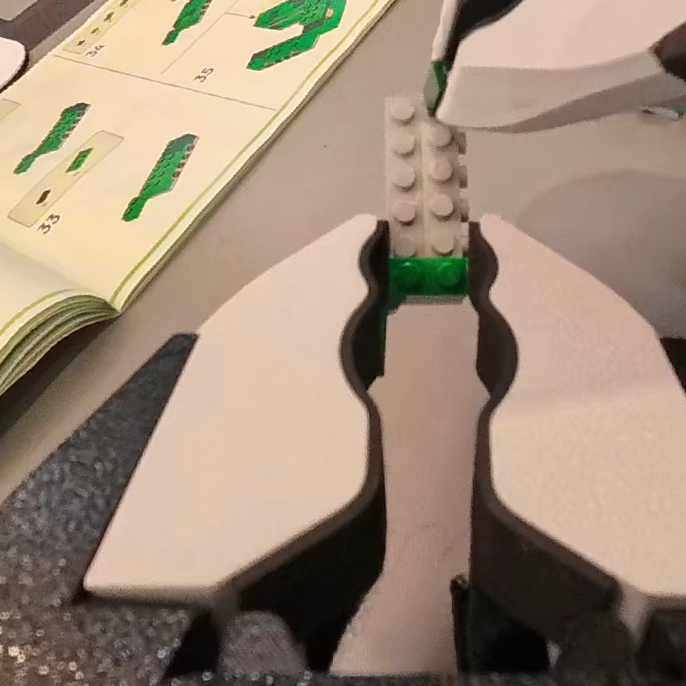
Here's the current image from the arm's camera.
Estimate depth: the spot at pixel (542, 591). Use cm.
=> roughly 7.1 centimeters
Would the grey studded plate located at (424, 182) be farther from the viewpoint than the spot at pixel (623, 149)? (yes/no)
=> no
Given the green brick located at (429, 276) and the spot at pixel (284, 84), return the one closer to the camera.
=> the green brick located at (429, 276)
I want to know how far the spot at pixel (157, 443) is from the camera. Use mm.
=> roughly 83 millimeters
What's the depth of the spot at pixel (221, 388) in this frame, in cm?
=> roughly 9.0 centimeters
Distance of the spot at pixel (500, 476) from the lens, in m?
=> roughly 0.075 meters
